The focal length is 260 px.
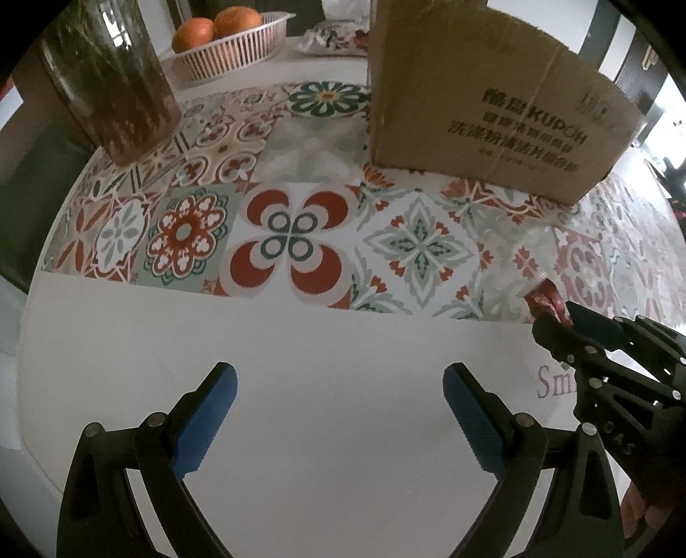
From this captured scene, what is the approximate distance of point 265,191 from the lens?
0.196 m

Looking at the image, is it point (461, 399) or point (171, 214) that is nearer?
point (461, 399)

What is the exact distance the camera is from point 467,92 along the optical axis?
117 mm

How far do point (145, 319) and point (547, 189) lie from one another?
37.2 centimetres

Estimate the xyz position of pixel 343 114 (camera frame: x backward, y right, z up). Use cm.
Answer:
(-23.2, 0.4, 18.5)

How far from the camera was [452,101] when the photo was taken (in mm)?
127

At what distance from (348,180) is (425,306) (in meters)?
0.115

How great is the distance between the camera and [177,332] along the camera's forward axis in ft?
0.520

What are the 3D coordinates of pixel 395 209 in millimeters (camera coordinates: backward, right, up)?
(-187, 41, 62)

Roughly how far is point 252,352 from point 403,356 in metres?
0.092

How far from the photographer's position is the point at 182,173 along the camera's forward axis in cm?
21.0

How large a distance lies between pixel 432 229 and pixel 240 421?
0.185 metres

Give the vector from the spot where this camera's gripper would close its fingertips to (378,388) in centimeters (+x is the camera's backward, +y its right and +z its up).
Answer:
(-1.7, 2.3, -2.2)

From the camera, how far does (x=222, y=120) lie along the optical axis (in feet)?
0.782

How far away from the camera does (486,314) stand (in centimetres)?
16.1

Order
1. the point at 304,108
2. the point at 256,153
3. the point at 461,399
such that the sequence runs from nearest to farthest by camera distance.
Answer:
the point at 461,399, the point at 256,153, the point at 304,108

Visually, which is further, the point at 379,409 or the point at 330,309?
the point at 330,309

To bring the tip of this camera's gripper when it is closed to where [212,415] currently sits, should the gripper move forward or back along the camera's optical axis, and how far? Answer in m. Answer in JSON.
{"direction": "back", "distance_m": 0.048}

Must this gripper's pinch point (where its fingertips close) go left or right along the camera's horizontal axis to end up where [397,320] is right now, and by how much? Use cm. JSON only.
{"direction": "right", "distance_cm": 3.6}

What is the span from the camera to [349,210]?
0.616 ft

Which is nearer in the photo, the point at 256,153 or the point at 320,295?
the point at 320,295

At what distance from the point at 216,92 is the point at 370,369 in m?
0.405

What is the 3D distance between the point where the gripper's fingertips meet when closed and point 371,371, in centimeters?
3.0

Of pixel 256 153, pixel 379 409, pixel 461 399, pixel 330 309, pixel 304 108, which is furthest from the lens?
pixel 304 108

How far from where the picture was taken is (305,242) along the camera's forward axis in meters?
0.179

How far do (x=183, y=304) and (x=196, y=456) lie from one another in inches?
5.02

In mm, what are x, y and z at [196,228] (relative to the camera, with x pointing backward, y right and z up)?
(-186, -116, 51)
